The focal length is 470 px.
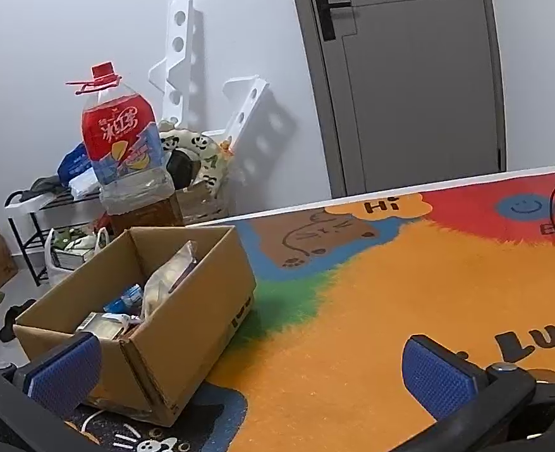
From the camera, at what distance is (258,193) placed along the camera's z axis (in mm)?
2271

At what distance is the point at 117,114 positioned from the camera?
603 mm

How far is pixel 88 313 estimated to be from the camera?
48.6 cm

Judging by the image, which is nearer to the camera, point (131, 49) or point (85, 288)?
point (85, 288)

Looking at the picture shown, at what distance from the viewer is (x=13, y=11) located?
1915 millimetres

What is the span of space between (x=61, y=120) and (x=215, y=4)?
96.3 cm

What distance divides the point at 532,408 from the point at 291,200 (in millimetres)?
2205

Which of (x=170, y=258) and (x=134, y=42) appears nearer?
(x=170, y=258)

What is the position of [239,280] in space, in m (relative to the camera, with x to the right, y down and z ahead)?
(-0.039, 0.056, 0.487)

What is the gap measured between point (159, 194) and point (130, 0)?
165.0 centimetres

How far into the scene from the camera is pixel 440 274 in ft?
1.703

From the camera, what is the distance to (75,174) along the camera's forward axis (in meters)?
2.139

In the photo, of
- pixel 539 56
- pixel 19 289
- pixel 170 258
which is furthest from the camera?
pixel 19 289

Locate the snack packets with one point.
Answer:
[167, 282]

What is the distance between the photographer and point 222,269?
1.504 ft

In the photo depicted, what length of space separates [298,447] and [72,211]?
2327 mm

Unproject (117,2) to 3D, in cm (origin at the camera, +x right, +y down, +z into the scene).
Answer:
(-71.7, -102.2, 190.4)

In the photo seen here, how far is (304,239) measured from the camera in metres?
0.667
